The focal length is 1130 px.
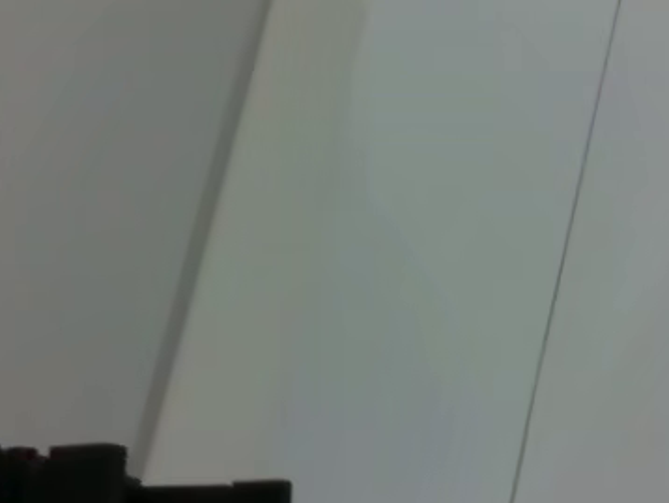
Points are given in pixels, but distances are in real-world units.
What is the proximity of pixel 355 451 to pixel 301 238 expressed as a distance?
354 mm

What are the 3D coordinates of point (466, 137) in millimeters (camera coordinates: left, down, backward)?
(-105, -91, -903)

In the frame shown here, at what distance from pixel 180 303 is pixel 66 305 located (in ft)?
0.475

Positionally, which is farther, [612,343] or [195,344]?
[195,344]

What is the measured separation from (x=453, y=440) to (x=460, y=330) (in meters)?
0.084

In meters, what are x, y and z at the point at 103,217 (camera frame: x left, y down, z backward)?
(0.301, -0.044, -1.501)

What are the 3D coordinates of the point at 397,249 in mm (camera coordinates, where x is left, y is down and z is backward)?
(-53, -2, -955)

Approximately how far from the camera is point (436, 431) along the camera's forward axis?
83.7cm

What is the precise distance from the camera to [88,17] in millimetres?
1496

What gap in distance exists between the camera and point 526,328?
2.543ft

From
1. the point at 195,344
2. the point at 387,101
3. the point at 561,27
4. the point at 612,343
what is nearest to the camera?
the point at 612,343

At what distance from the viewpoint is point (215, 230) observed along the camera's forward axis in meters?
1.491

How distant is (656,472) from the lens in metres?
0.631

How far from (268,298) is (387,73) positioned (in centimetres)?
33.8

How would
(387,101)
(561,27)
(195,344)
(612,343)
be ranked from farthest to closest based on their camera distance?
(195,344)
(387,101)
(561,27)
(612,343)

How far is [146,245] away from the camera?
4.968 feet

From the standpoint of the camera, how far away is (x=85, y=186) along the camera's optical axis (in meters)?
1.495

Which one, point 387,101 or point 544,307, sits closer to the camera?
point 544,307

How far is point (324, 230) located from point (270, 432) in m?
0.230

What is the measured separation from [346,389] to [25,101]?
71.6cm

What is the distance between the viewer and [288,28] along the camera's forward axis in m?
1.446

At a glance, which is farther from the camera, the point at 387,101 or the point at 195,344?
the point at 195,344

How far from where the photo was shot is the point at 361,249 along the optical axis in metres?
1.007
